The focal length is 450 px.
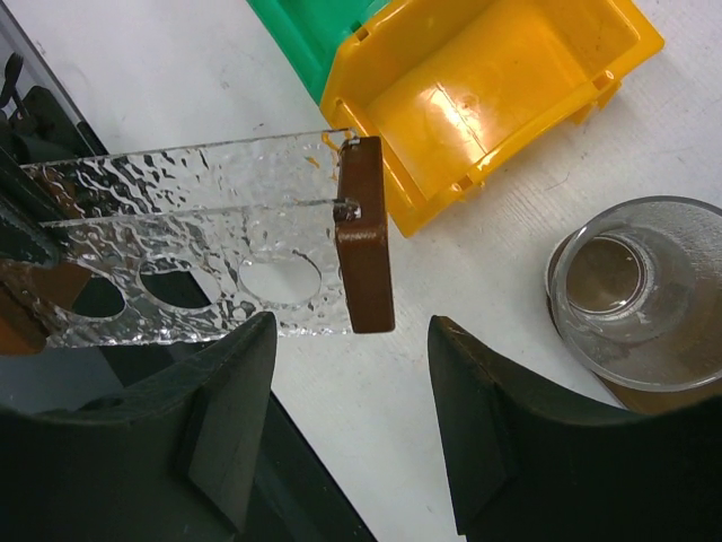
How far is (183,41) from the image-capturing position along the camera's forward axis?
40.9 cm

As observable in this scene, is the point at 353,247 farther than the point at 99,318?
No

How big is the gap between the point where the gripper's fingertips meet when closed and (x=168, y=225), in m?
0.081

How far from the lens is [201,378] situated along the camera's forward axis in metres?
0.088

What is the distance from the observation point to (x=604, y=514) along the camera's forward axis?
51 millimetres

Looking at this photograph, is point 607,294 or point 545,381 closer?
point 545,381

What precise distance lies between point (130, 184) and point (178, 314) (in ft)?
0.231

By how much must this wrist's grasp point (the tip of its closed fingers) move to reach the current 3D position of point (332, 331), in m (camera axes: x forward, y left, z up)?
(0.061, 0.010, -0.011)

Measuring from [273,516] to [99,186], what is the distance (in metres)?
0.322

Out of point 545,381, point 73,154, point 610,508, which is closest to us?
point 610,508

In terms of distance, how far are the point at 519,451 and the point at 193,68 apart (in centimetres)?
43.8

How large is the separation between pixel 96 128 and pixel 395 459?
16.84 inches

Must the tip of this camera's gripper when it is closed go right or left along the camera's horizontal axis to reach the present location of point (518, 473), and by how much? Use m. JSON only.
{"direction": "right", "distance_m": 0.028}

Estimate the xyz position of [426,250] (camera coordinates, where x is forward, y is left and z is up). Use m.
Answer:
(0.347, -0.053, 0.015)

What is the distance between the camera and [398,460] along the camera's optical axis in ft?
1.185

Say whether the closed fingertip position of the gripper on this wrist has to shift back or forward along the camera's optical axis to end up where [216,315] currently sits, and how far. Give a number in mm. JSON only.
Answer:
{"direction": "forward", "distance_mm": 57}

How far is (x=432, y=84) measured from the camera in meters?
0.334

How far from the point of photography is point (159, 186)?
218mm

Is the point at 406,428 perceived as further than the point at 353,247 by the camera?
Yes

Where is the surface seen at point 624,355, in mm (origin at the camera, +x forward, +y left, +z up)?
(208, -126, -41)

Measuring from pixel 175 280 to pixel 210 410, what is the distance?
1.203 ft

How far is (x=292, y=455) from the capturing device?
39.0cm

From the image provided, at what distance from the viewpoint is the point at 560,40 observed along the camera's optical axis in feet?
1.000

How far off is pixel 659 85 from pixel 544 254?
134 millimetres

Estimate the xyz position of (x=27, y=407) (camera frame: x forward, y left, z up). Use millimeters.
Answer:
(487, 368, -153)

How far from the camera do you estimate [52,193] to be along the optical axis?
0.223 m

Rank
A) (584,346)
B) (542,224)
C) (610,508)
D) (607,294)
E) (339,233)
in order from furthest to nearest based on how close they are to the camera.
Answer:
1. (542,224)
2. (607,294)
3. (584,346)
4. (339,233)
5. (610,508)
